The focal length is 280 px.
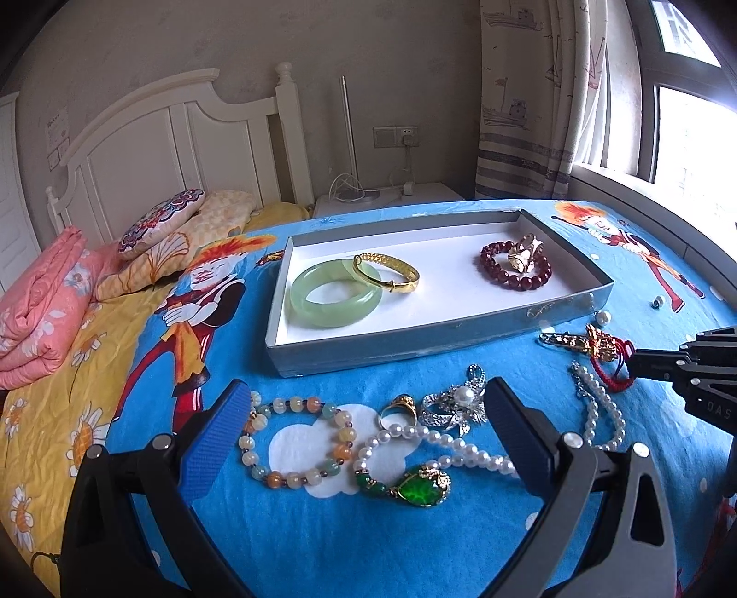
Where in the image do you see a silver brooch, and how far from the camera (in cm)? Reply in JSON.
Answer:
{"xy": [454, 405], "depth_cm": 15.1}

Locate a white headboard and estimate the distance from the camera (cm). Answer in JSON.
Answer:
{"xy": [184, 134], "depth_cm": 77.9}

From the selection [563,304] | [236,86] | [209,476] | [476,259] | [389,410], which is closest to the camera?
[209,476]

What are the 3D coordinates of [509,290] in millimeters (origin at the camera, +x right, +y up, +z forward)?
(128, 12, 236)

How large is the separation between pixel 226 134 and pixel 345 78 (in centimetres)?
48.2

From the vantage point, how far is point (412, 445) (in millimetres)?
142

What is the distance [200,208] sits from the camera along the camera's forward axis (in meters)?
0.820

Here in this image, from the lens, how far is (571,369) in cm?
16.2

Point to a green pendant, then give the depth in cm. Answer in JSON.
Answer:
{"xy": [422, 490], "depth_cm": 11.4}

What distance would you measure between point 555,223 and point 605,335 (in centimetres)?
25.0

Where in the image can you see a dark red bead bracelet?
(525, 283)

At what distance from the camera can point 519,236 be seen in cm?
31.2

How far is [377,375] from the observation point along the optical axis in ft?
0.599

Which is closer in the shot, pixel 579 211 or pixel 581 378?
pixel 581 378

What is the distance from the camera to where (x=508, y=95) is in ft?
1.986

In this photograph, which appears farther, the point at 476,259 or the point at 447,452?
the point at 476,259

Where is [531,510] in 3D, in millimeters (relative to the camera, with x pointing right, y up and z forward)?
(84, -107, 98)

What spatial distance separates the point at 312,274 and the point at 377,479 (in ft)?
0.597

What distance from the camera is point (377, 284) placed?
220 millimetres

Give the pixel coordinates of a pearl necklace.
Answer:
[441, 444]

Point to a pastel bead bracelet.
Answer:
[295,441]

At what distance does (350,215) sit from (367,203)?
53.2 cm

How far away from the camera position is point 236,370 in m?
0.195
